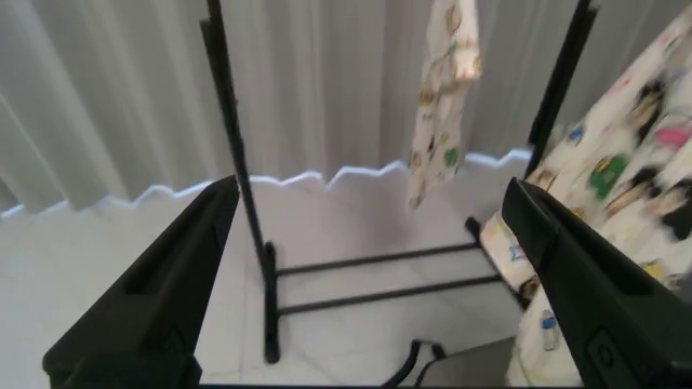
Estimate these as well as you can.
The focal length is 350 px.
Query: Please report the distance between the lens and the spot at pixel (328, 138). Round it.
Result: Roughly 1.4 m.
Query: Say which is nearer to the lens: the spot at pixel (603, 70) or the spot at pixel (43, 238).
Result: It's the spot at pixel (43, 238).
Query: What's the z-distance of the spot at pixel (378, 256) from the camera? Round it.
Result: About 1.1 m from the camera.
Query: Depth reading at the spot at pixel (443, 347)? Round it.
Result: The spot at pixel (443, 347) sits about 0.9 m away.
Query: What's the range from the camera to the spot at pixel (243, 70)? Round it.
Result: I'd say 1.2 m.
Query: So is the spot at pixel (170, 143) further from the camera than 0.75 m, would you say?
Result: yes
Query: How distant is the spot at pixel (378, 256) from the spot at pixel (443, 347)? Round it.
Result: I get 0.3 m.
